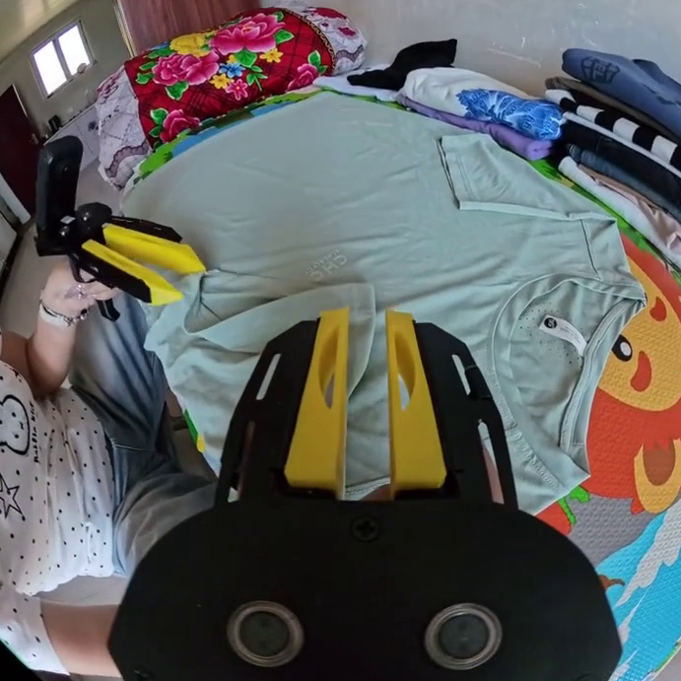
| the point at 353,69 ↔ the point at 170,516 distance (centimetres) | 170 |
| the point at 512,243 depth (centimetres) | 32 |
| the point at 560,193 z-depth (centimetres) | 36 |
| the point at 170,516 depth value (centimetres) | 43 |
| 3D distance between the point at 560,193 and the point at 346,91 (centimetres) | 83 |
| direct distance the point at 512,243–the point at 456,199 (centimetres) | 12 |
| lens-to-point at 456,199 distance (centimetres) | 38 |
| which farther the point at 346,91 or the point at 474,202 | point at 346,91 |
